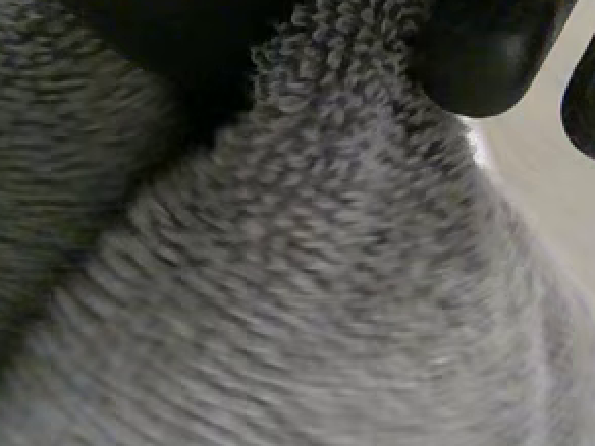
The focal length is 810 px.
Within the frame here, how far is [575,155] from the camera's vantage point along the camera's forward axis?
2.254 ft

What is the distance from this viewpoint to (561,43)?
28.38 inches

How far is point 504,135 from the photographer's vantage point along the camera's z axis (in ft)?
2.414

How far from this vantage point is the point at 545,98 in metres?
0.720

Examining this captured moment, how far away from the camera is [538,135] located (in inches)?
28.08

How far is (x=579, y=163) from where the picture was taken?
26.88 inches
